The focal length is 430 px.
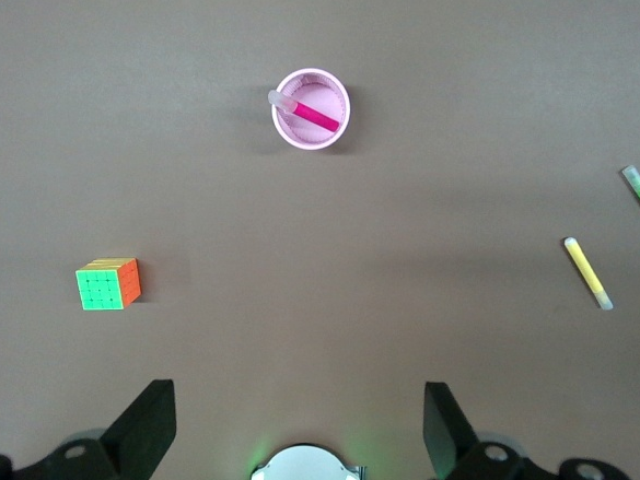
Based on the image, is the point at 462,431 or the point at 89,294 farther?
the point at 89,294

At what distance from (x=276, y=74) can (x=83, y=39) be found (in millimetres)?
259

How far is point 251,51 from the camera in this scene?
1.848 ft

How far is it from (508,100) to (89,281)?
0.624 meters

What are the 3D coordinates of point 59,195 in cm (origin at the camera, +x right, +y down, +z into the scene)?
(-37.9, -6.5, 61.9)

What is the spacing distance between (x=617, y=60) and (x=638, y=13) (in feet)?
0.185

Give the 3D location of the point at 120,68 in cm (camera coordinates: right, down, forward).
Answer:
(-26.7, -23.1, 57.3)

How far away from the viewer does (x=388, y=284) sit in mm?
637

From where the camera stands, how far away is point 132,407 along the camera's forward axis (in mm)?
129

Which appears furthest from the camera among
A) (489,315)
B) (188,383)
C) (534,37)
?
(188,383)

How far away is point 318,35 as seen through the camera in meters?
0.555

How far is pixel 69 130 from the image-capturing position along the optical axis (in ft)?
1.956

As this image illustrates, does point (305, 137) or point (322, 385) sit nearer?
point (305, 137)

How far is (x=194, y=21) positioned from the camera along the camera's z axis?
556mm

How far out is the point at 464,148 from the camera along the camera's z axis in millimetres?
584

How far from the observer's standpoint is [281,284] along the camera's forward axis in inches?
25.31

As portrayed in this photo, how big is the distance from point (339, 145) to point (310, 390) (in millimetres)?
391

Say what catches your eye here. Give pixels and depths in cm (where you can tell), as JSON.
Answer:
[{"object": "pink cup", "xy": [328, 140]}, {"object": "pink marker", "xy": [314, 117], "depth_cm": 53.0}]
